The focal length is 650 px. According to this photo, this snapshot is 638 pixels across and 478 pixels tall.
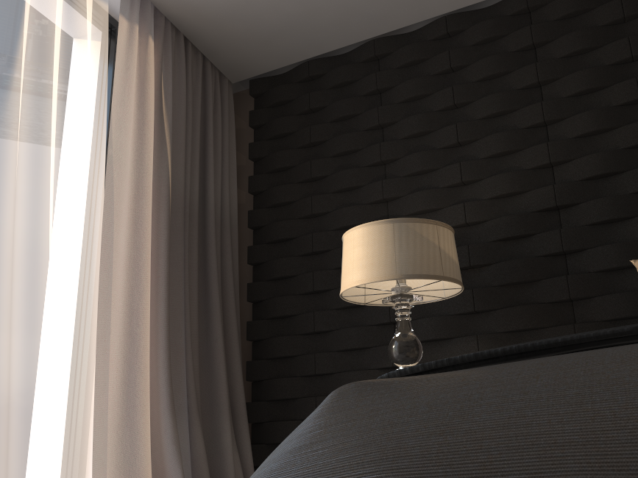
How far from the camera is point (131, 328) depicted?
264cm

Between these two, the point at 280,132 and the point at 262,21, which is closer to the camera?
the point at 262,21

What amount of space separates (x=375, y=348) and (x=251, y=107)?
1.67 metres

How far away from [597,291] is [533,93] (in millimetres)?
956

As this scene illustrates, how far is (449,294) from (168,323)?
1155 millimetres

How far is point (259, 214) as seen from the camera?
3481 mm

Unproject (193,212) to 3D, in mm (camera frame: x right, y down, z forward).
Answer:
(-603, -131, 3199)

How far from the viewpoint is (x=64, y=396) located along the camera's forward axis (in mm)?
2372

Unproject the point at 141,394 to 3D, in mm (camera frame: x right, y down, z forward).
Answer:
(-678, 598, 2564)

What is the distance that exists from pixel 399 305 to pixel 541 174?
0.95 metres

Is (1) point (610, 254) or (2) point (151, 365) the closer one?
(1) point (610, 254)

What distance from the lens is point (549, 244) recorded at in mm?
2641

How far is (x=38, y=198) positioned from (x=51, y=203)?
5 centimetres

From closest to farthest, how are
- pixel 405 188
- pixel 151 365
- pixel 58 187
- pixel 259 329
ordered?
pixel 58 187, pixel 151 365, pixel 405 188, pixel 259 329

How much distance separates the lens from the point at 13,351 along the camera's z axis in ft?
7.17

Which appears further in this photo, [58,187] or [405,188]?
[405,188]

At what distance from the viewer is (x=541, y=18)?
294 cm

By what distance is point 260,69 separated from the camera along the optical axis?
12.0 ft

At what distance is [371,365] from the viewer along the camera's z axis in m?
2.95

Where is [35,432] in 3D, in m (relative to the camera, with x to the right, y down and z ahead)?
(-0.92, 0.63, 2.20)

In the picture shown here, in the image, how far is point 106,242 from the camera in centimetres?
261

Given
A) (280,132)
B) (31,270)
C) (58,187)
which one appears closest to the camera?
(31,270)

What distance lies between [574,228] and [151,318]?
1787mm
